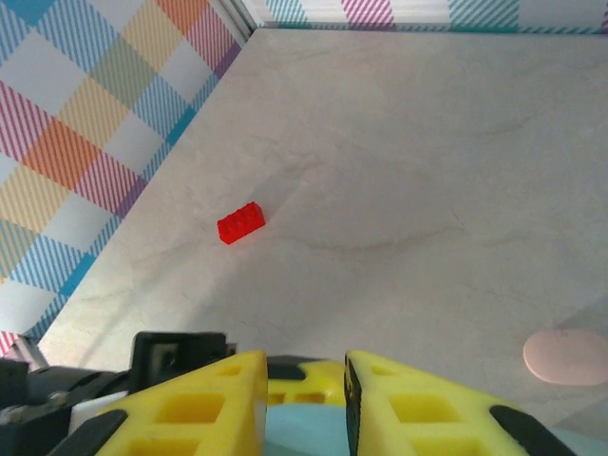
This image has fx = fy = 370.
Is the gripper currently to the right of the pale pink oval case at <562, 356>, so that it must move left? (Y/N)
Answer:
N
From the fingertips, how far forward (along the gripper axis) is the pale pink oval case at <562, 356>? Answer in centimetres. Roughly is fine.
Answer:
15 centimetres
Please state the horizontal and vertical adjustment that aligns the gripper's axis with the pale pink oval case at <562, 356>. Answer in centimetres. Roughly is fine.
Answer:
right 20 centimetres; down 14 centimetres
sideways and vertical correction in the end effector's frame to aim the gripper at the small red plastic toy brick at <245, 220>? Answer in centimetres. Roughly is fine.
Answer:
left 8 centimetres; down 14 centimetres
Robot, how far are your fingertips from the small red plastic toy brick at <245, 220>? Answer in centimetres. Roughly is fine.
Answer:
42 centimetres
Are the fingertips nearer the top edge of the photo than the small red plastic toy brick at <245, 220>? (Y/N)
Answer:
N
